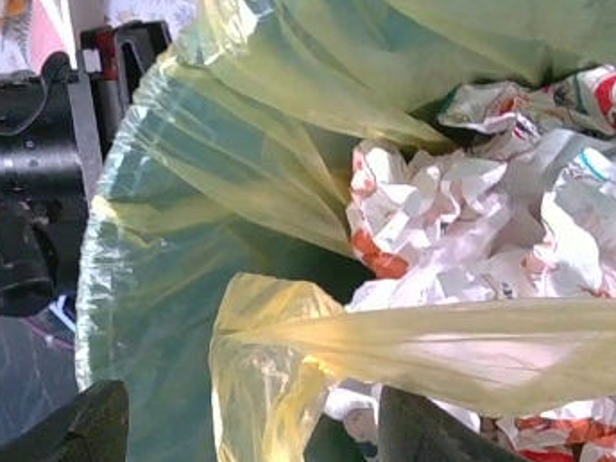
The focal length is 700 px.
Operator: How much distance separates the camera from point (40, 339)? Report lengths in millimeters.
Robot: Approx. 686 mm.
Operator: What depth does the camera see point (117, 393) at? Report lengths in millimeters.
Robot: Approx. 132 mm.
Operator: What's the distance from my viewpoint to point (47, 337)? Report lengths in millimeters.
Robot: Approx. 677 mm.
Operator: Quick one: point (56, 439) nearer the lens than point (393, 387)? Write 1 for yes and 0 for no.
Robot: 1
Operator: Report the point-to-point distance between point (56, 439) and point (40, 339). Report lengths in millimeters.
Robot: Approx. 637 mm.
